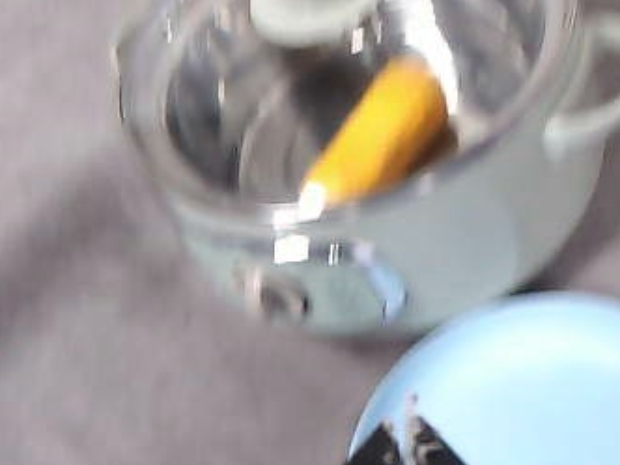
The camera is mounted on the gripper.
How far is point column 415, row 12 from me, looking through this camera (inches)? 20.5 in
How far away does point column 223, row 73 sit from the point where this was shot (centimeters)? 51.1 cm
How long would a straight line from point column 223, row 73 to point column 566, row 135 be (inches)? 8.7 in
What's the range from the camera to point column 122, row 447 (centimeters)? 50.2 cm
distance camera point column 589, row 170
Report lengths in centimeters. 42.5 cm
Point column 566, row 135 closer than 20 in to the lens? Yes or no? yes
